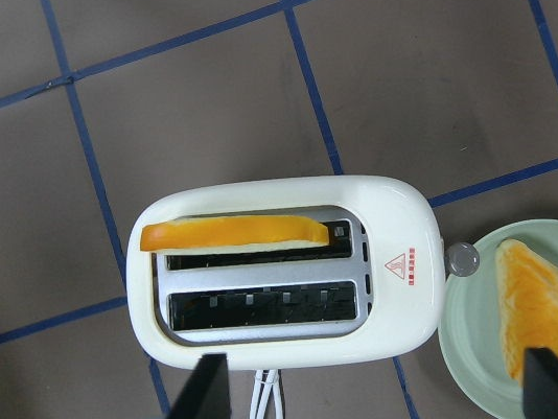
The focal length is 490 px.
(1) Quick check: fingertips to the small grey knob seen at [463, 260], along the approach axis, how far? Roughly is fine.
Solution: About 7 inches
(2) Quick check: fingertips to the toaster seen at [356, 299], along the approach axis, how far? Roughly is fine.
Solution: About 7 inches
(3) side-to-side offset of the small grey knob seen at [463, 260] from fingertips
Roughly is fine.
Solution: 3 inches right
